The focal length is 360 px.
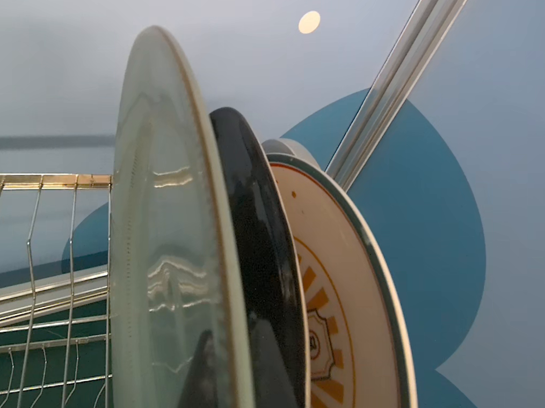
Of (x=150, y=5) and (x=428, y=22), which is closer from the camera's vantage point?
(x=150, y=5)

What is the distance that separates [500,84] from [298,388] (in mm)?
426

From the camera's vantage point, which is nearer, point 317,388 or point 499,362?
point 317,388

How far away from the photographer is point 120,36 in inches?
11.06

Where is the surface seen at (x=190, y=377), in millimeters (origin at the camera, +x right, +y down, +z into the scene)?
(-17, 32, 78)

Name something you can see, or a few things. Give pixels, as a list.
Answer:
- pale glassy round plate [167,235]

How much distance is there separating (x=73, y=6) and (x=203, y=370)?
27.9cm

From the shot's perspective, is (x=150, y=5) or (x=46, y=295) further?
(x=46, y=295)

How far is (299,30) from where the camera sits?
375 millimetres

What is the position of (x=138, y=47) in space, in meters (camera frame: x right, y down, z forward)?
(-0.058, -0.064, 0.142)

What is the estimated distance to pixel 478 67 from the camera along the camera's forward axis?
43.2 cm

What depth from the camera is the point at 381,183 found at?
576mm

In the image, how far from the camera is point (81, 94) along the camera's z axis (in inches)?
11.96

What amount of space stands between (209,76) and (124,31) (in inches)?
4.07

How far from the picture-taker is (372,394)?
0.156 metres

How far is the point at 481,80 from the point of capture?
0.432 m

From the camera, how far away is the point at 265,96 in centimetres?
42.7
